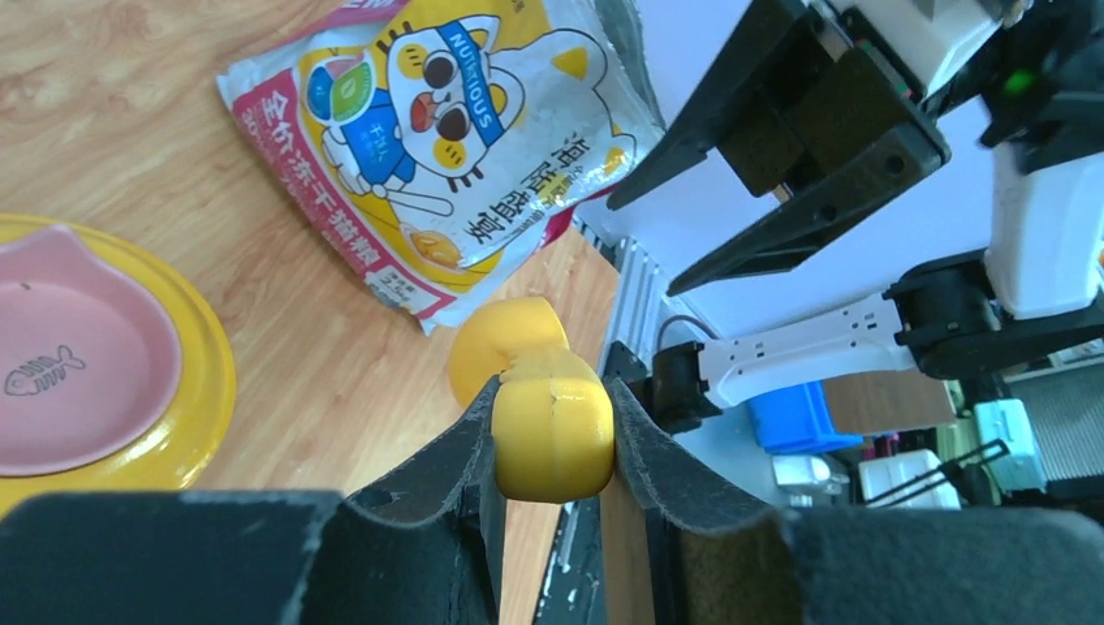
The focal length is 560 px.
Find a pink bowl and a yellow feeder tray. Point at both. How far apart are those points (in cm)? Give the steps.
Pink bowl: at (90, 344), depth ≈ 33.9 cm
Yellow feeder tray: at (159, 462), depth ≈ 33.1 cm
Difference across the image ≈ 8.5 cm
Depth difference = 33.9 - 33.1 = 0.8 cm
Distance = sqrt(difference across the image^2 + depth difference^2) = sqrt(8.5^2 + 0.8^2) = 8.5 cm
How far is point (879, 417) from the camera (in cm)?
338.1
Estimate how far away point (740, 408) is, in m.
0.96
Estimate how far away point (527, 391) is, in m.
0.12
